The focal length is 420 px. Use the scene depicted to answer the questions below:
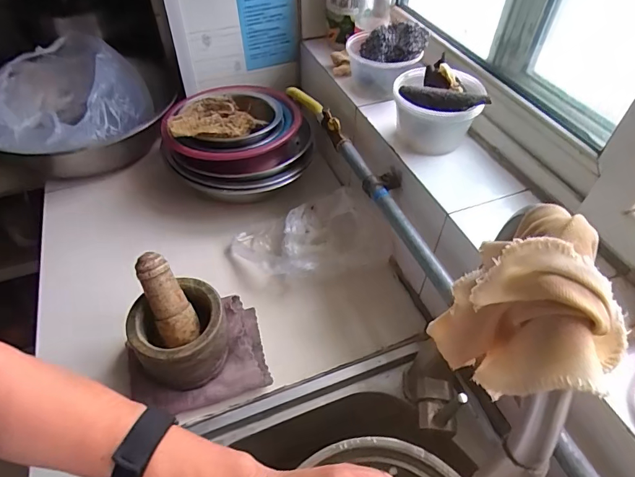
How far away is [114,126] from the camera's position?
0.751m

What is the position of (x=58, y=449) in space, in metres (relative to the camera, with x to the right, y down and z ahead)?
(-0.182, 0.148, 0.294)

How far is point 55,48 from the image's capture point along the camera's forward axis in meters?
0.828

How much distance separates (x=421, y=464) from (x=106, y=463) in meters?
0.305

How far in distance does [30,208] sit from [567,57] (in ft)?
3.899

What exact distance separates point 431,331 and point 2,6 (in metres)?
1.024

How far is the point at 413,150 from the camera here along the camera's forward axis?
589mm

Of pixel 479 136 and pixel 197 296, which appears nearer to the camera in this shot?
pixel 197 296

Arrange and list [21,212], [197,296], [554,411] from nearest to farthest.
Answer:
[554,411], [197,296], [21,212]

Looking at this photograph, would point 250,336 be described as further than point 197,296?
Yes

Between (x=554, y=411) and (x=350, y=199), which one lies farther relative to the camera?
(x=350, y=199)

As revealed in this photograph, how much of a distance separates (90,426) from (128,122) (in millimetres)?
627

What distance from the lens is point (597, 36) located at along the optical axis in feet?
1.755

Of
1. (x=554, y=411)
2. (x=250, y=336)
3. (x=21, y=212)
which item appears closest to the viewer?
(x=554, y=411)

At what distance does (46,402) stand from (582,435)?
51.2 centimetres

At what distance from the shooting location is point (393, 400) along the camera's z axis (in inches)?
20.76

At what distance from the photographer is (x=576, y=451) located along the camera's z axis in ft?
1.130

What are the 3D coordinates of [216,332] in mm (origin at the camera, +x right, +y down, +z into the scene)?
(-111, 105, 464)

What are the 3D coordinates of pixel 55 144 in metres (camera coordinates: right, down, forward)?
(-0.453, -0.162, 0.723)

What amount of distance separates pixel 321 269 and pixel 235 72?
0.463 m

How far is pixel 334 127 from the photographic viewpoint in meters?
0.662

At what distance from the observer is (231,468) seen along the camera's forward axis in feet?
1.021

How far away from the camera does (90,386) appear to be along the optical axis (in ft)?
1.066
